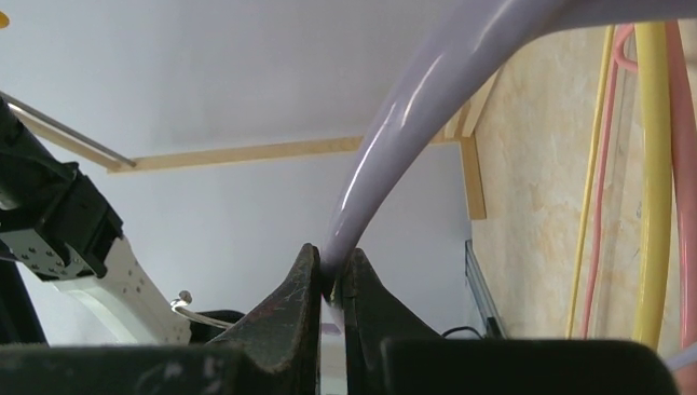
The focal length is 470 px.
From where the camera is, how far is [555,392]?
0.104 ft

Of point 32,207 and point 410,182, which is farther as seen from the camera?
point 410,182

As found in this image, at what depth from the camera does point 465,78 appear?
68 millimetres

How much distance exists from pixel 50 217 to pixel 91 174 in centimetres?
55.4

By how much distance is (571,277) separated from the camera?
0.378 m

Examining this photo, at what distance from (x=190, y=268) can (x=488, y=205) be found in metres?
0.601

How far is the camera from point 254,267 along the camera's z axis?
3.069 feet

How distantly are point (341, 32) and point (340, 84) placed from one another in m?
0.084

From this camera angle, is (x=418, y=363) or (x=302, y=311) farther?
(x=302, y=311)

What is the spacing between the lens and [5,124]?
0.344 meters

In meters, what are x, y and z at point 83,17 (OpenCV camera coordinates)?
(-0.437, -0.296, 0.760)

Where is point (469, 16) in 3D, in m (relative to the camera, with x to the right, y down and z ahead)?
(0.016, -0.024, 0.062)

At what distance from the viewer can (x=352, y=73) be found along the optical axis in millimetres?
778

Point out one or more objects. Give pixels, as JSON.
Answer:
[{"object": "purple hanger", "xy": [413, 109]}]

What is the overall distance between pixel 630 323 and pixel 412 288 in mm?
664

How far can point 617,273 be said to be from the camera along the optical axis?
0.978ft

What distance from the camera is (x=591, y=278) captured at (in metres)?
0.334

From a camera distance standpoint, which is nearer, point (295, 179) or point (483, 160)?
point (483, 160)
